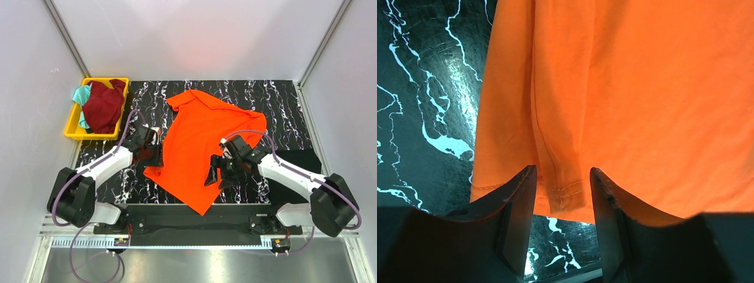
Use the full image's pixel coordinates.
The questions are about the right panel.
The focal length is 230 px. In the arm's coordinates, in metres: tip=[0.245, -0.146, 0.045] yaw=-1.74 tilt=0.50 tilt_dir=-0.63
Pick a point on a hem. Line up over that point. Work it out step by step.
Hem: at (565, 191)
Going straight down, the gripper lands at: (557, 160)
Gap right in the picture ≈ 0.004 m
Gap up in the picture ≈ -0.026 m
Picture right, in the arm's axes = (cos(yaw), sin(yaw)) = (cos(-1.74), sin(-1.74)) = (-0.168, -0.986)
Picture up, in the arm's axes = (-sin(yaw), cos(yaw)) = (0.986, -0.168)
Move = gap right × picture right + gap up × picture up = 0.004 × (-0.168, -0.986) + (-0.026) × (0.986, -0.168) = (-0.026, 0.000) m
New position = tip + move = (0.245, -0.146) + (-0.026, 0.000) = (0.219, -0.146) m
Length of the move = √((-0.026)² + 0.000²) = 0.026 m
Already lined up (within 0.02 m)? 0.026 ≥ 0.02, so no
